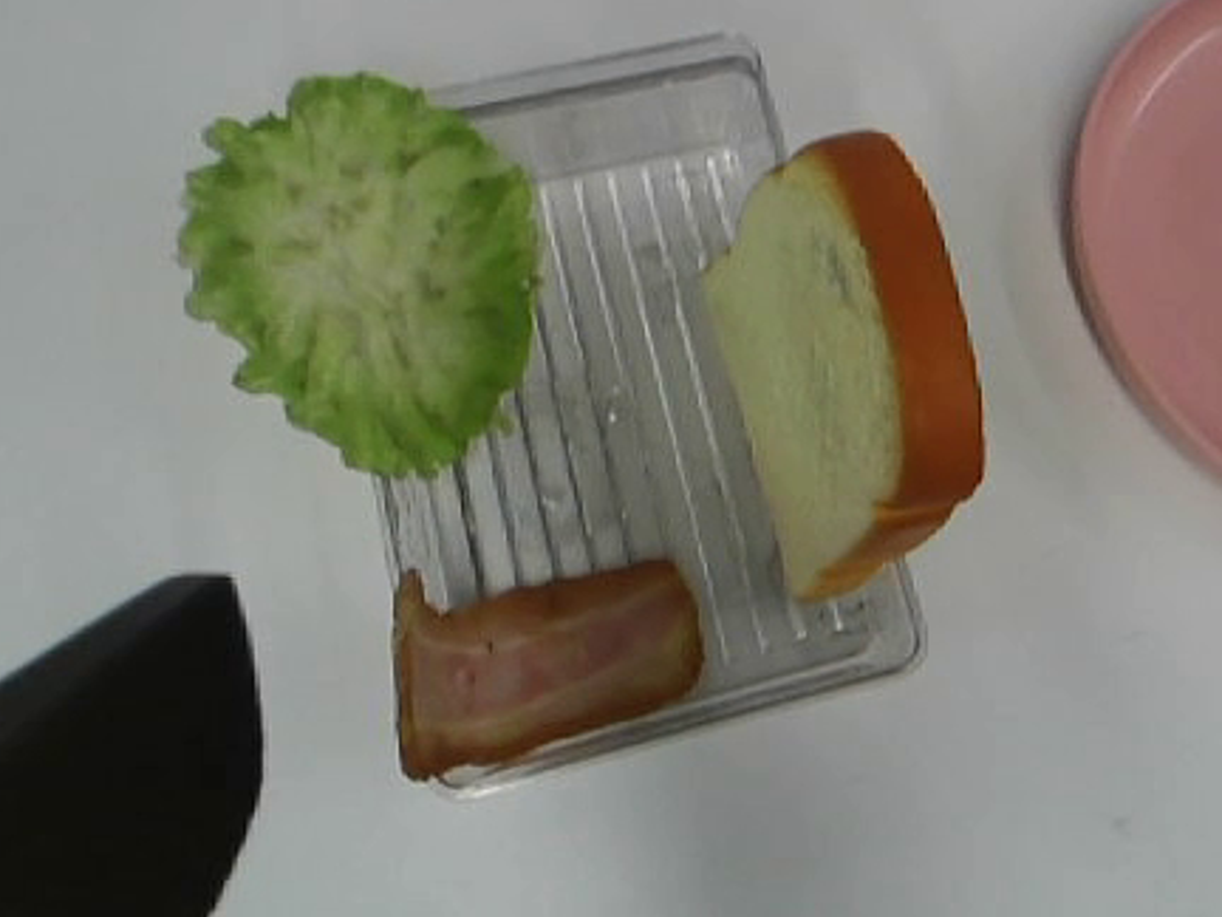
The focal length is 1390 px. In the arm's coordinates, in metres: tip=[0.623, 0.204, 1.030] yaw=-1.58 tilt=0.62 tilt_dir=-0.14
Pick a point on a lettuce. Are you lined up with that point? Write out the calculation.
Lettuce: pixel (357, 239)
Spot straight below the gripper: (688, 659)
Gap right in the image ≈ -0.096 m
Gap up in the image ≈ 0.112 m
Image right, in the arm's axes = (cos(yaw), sin(yaw)) = (cos(-1.58), sin(-1.58)) = (-0.009, -1.000)
Image up, in the arm's axes = (-sin(yaw), cos(yaw)) = (1.000, -0.009)
Move = gap right × image right + gap up × image up = -0.096 × (-0.009, -1.000) + 0.112 × (1.000, -0.009) = (0.113, 0.095) m
New position = tip + move = (0.623, 0.204) + (0.113, 0.095) = (0.736, 0.299) m
Length of the move = √(0.113² + 0.095²) = 0.148 m
Lined up (within 0.02 m)? 0.148 ≥ 0.02, so no
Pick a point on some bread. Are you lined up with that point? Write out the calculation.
Bread: pixel (835, 315)
Spot straight below the gripper: (688, 659)
Gap right in the image ≈ 0.028 m
Gap up in the image ≈ 0.079 m
Image right, in the arm's axes = (cos(yaw), sin(yaw)) = (cos(-1.58), sin(-1.58)) = (-0.009, -1.000)
Image up, in the arm's axes = (-sin(yaw), cos(yaw)) = (1.000, -0.009)
Move = gap right × image right + gap up × image up = 0.028 × (-0.009, -1.000) + 0.079 × (1.000, -0.009) = (0.079, -0.029) m
New position = tip + move = (0.623, 0.204) + (0.079, -0.029) = (0.702, 0.175) m
Length of the move = √(0.079² + (-0.029)²) = 0.084 m
Lined up (within 0.02 m)? 0.084 ≥ 0.02, so no
